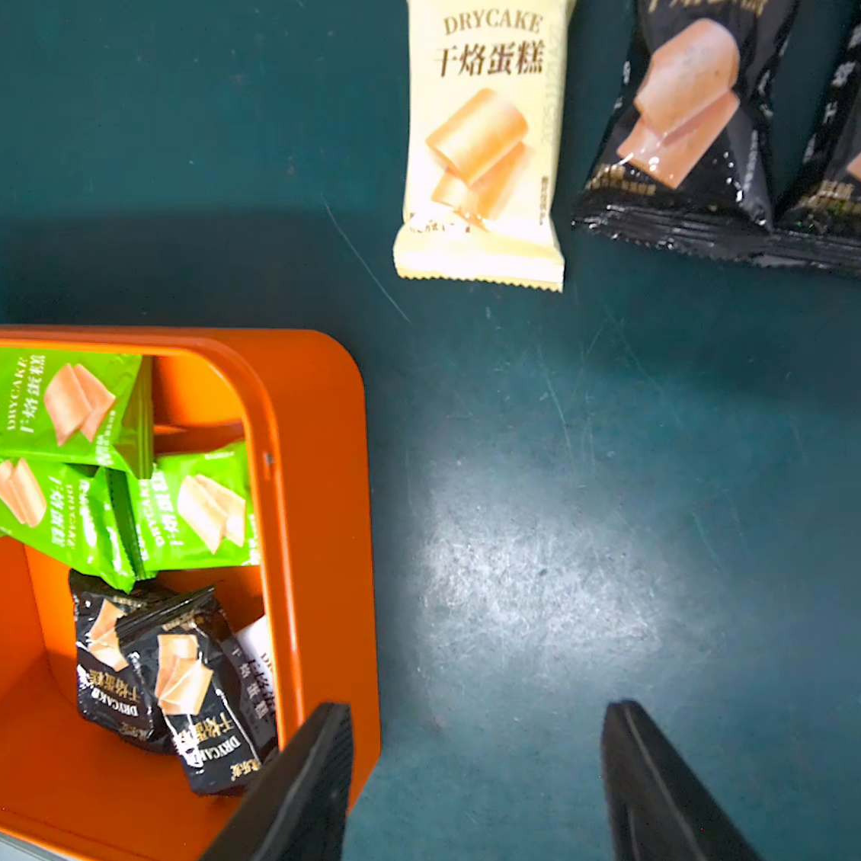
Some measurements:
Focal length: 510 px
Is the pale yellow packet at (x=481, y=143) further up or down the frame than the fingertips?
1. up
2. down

1

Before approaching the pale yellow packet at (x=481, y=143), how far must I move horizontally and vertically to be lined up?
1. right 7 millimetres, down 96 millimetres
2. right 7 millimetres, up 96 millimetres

2

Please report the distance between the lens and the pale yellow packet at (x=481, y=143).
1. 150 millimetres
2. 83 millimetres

1

